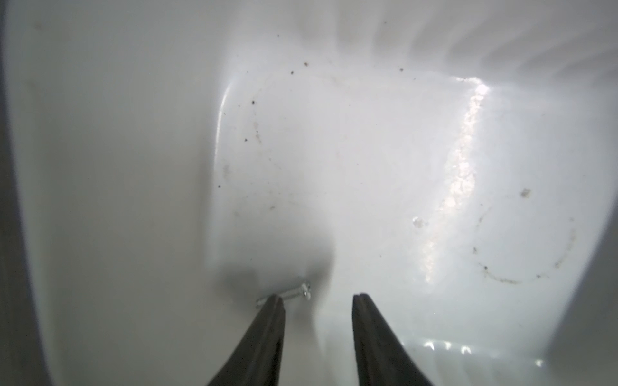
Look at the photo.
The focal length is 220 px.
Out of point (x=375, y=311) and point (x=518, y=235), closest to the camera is point (x=375, y=311).
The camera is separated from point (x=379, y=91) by 10 cm.
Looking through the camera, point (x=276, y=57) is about 10 cm away.
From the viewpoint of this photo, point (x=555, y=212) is 10 cm away.
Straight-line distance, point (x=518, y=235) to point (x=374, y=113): 9 cm.
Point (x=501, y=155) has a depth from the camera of 10 cm.
